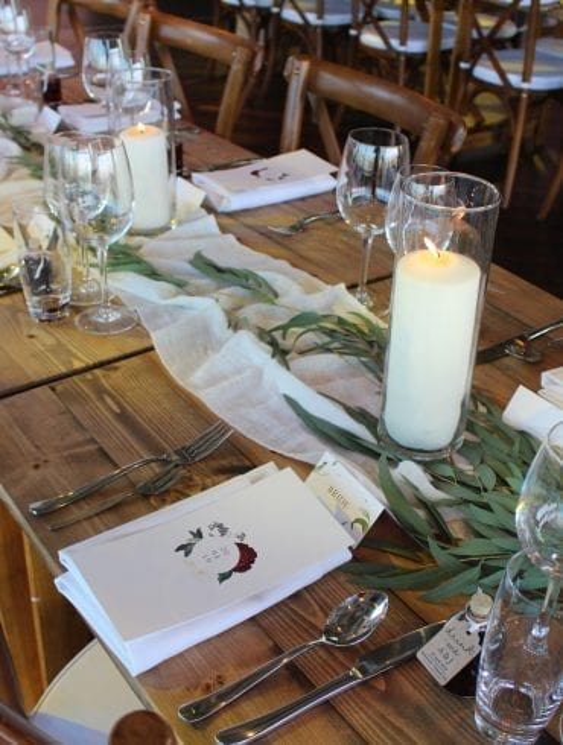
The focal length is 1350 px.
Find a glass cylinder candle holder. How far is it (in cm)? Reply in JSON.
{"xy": [437, 309], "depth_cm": 111.9}
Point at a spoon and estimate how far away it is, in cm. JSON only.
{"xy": [333, 634], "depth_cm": 100.7}
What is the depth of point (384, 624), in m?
1.02
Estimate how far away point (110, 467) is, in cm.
116.8
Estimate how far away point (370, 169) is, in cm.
144.3
